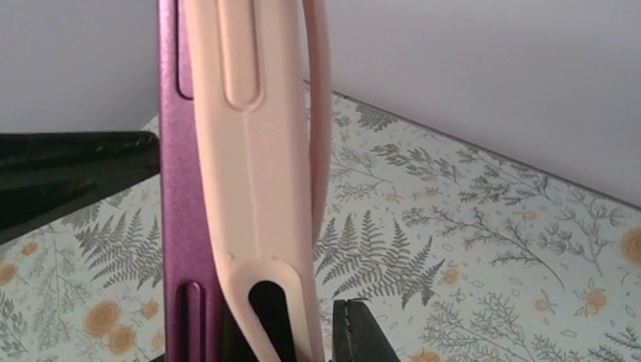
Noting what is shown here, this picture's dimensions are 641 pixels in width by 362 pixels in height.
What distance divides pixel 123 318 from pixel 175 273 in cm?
54.1

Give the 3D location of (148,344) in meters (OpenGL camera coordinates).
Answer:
(-0.171, -0.161, -0.529)

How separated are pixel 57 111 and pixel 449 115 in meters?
0.515

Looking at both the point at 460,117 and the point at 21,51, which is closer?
the point at 460,117

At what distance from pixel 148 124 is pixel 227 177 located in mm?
737

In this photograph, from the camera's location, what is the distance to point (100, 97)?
0.740m

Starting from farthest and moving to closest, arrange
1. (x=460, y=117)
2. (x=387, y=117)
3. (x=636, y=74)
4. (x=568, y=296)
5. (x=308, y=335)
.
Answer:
(x=387, y=117)
(x=460, y=117)
(x=568, y=296)
(x=636, y=74)
(x=308, y=335)

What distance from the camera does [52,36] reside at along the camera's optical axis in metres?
0.656

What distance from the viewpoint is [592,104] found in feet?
1.411

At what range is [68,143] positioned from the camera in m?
0.116

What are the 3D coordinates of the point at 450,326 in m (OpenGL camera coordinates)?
(0.110, -0.123, -0.460)

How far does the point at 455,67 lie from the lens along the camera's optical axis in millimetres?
504

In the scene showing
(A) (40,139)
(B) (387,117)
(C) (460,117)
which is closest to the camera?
(A) (40,139)

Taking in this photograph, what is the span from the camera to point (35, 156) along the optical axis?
0.112 m

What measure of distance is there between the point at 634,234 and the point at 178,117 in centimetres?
49.7

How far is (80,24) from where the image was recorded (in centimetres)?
67.7

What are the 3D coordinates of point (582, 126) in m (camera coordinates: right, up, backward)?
(0.223, 0.047, -0.455)

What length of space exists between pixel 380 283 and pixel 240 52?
0.465m

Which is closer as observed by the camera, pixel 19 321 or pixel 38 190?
pixel 38 190

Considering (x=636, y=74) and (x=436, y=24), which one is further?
(x=436, y=24)

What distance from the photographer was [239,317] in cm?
6.4

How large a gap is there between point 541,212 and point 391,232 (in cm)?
14.1

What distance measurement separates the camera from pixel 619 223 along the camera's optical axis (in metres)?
0.474
